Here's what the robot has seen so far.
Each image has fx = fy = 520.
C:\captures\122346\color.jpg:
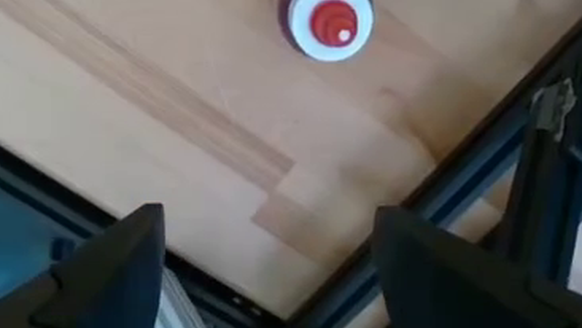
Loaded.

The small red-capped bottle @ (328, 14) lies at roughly 16.9 centimetres from the camera.
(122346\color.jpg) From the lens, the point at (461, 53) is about 28.0 centimetres away.
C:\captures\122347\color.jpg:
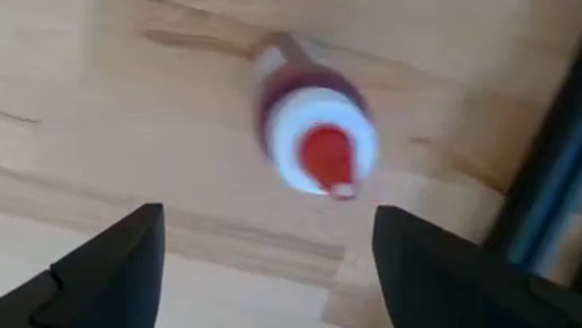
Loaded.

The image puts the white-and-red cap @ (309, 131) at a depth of 13.8 centimetres.
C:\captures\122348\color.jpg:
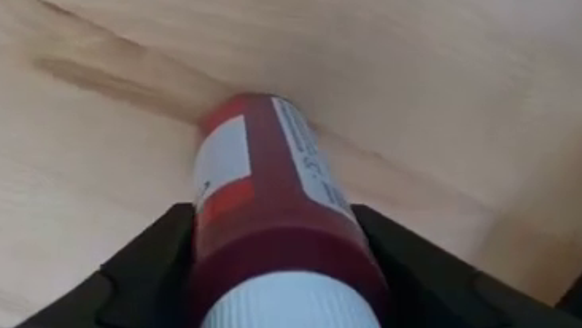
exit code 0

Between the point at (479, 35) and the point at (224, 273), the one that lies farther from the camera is the point at (479, 35).
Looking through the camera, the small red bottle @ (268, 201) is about 8.5 centimetres away.
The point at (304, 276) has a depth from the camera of 7.4 centimetres.
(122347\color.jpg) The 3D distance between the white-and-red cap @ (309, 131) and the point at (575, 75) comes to 16.1 centimetres.
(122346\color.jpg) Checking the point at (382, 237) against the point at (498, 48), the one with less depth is the point at (382, 237).
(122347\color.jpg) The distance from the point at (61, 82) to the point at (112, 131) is 3.1 centimetres.
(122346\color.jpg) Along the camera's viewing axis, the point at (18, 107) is 27.6 centimetres out.
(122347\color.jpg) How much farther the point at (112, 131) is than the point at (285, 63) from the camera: 5.9 centimetres.
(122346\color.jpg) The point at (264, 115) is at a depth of 28.8 centimetres.
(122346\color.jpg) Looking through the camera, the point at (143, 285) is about 8.6 centimetres away.
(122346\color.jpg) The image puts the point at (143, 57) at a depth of 26.9 centimetres.
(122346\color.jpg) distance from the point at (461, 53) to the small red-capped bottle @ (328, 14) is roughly 13.5 centimetres
